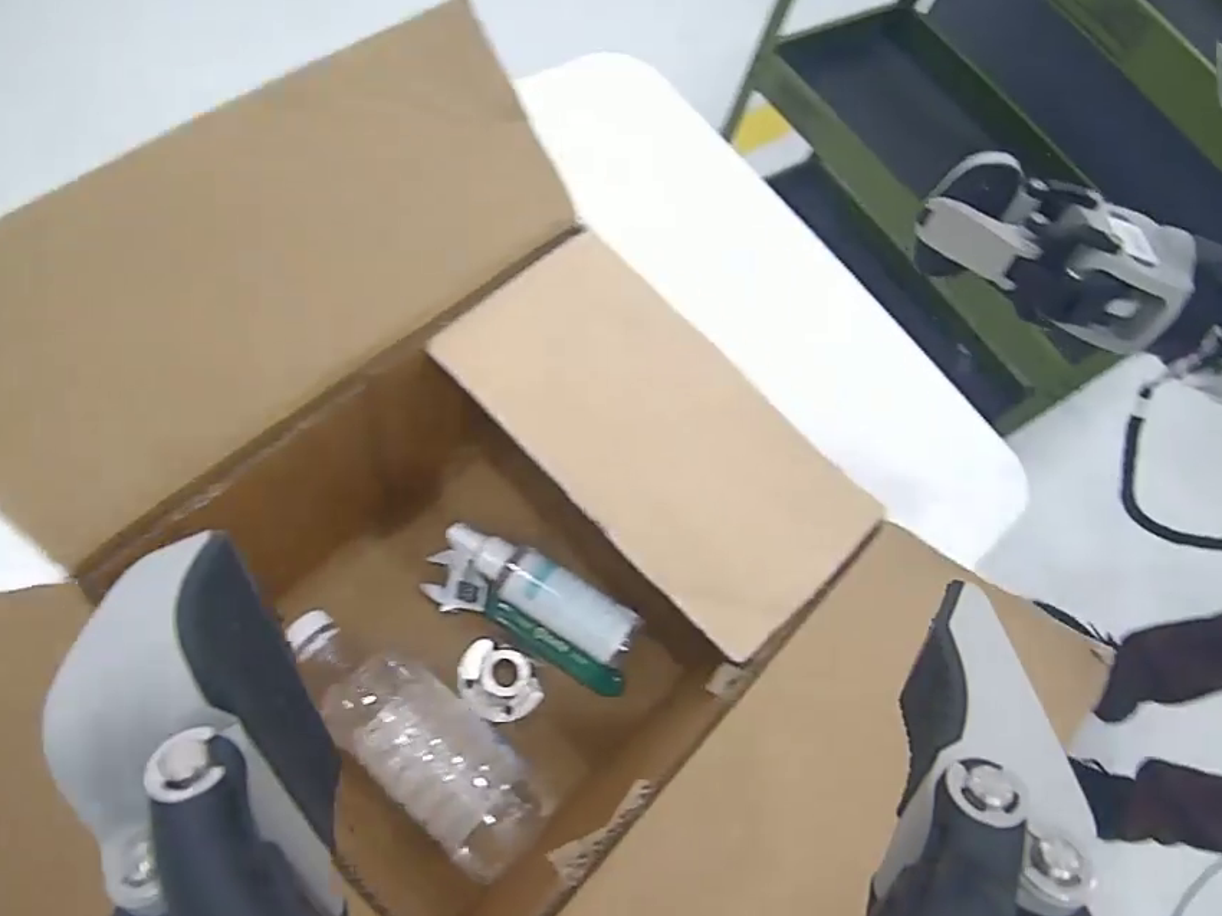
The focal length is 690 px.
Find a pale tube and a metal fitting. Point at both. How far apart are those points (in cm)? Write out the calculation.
Pale tube: at (558, 600), depth: about 44.3 cm
Metal fitting: at (499, 678), depth: about 44.4 cm
Difference in the image plane: about 6.3 cm
Depth difference = 44.4 - 44.3 = 0.1 cm
Distance = sqrt(difference in the image plane^2 + depth difference^2) = sqrt(6.3^2 + 0.1^2) = 6.3 cm
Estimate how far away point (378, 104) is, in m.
0.31
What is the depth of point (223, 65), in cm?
133.1
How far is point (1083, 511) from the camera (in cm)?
143.8
